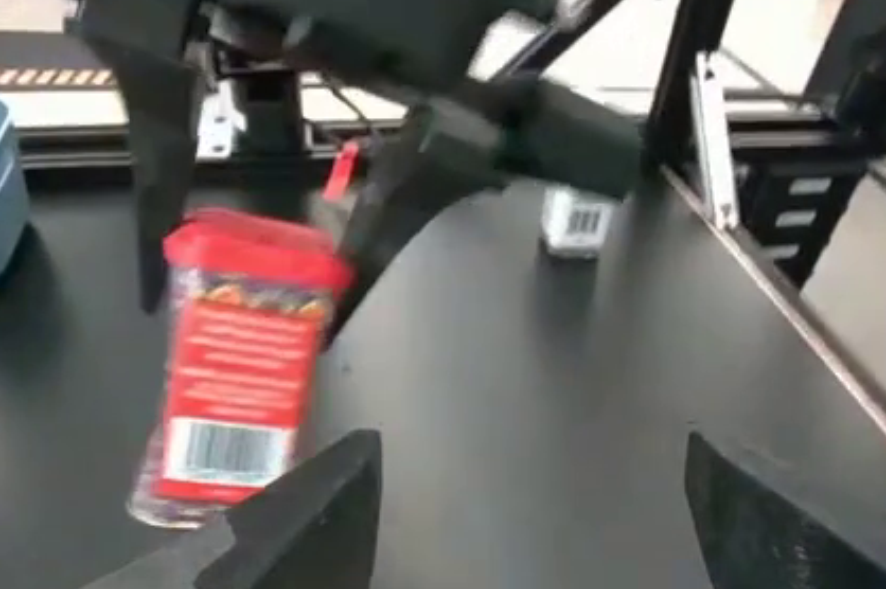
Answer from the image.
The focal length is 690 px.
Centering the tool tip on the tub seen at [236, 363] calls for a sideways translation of 7.0 centimetres left.
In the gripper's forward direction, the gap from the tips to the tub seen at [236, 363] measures 6.2 centimetres.
